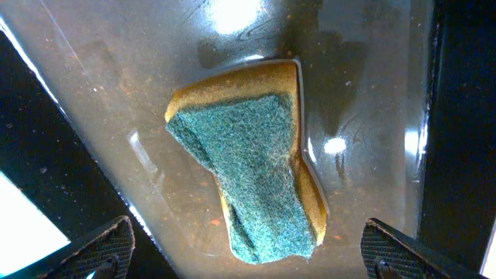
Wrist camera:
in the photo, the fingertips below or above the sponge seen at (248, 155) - below
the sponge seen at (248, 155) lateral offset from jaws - right 1 millimetre
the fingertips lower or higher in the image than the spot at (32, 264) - higher
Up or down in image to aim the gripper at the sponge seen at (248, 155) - up
